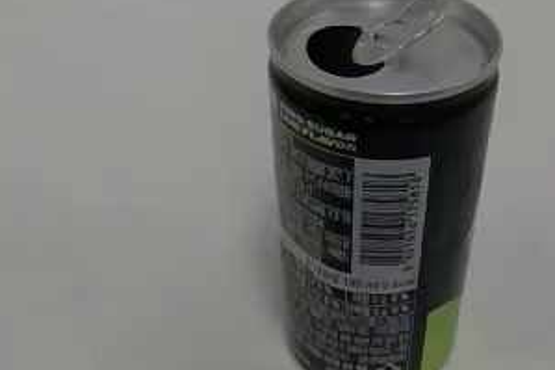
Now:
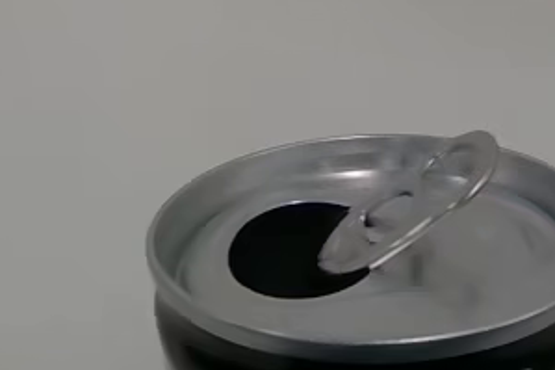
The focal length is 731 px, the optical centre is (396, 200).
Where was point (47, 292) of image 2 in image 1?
[169, 137]
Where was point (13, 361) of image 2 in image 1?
[157, 175]
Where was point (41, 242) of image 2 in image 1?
[157, 108]
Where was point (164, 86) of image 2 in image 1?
[224, 4]
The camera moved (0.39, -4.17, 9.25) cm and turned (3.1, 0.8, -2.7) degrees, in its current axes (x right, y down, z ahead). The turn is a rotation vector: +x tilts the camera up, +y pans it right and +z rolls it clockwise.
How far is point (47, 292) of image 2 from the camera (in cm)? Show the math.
In image 1: (169, 137)
Lens distortion: small
With the camera's turn undone = (169, 137) rotated by (-3.1, -0.8, 2.7) degrees = (161, 166)
Disparity in y = 166 - 292 = -126 px
Pixels from centre = 166 - 200 = -34 px
Depth = (focal length * move down - pixels from centre * move ahead) / disparity = (731 * (-4.17) - (-34) * 9.25) / (-126) = (-3048.27 - (-314.5)) / (-126) = -2733.77 / (-126) = 21.7 cm
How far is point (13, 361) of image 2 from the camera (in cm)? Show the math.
In image 1: (157, 175)
Lens distortion: small
With the camera's turn undone = (157, 175) rotated by (-3.1, -0.8, 2.7) degrees = (146, 203)
Disparity in y = 203 - 361 = -158 px
Pixels from centre = 203 - 200 = 3 px
Depth = (focal length * move down - pixels from centre * move ahead) / disparity = (731 * (-4.17) - 3 * 9.25) / (-158) = (-3048.27 - 27.75) / (-158) = -3076.02 / (-158) = 19.5 cm
